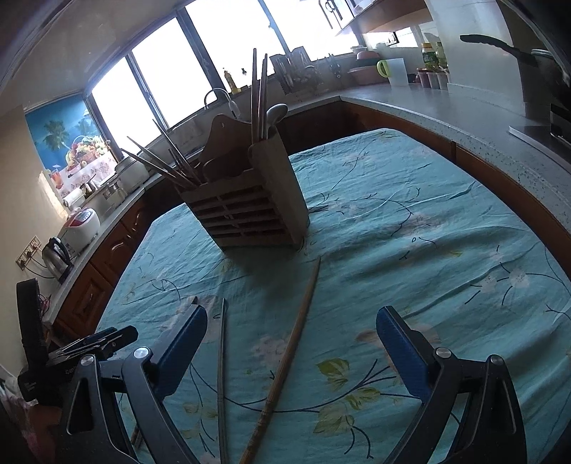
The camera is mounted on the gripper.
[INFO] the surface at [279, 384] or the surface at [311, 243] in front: The surface at [279, 384].
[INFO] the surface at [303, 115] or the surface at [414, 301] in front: The surface at [414, 301].
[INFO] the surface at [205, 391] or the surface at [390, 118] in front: The surface at [205, 391].
